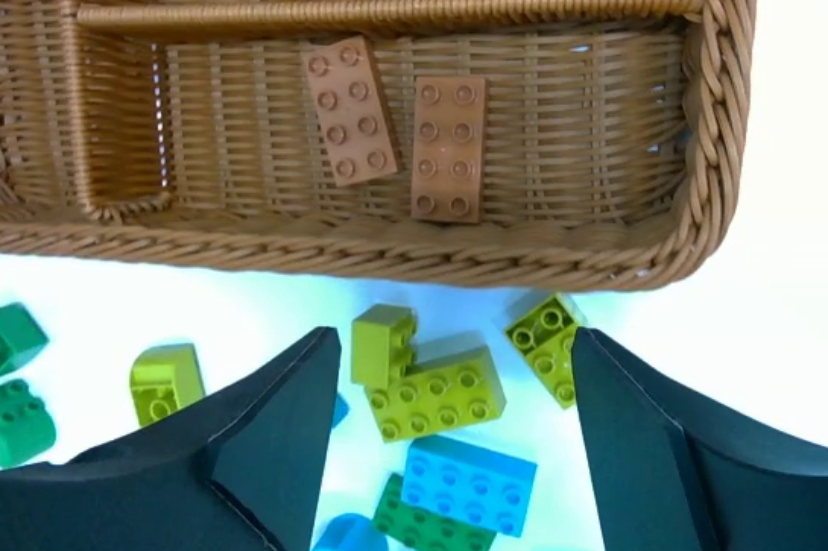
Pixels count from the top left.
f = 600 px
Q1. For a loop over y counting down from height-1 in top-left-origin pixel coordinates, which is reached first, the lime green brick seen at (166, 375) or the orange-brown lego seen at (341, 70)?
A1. the lime green brick

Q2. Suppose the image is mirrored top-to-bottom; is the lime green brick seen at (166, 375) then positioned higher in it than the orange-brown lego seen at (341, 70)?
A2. yes

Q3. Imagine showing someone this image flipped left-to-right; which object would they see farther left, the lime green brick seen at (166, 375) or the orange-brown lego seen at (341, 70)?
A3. the orange-brown lego

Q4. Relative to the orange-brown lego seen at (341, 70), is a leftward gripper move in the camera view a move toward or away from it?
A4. toward

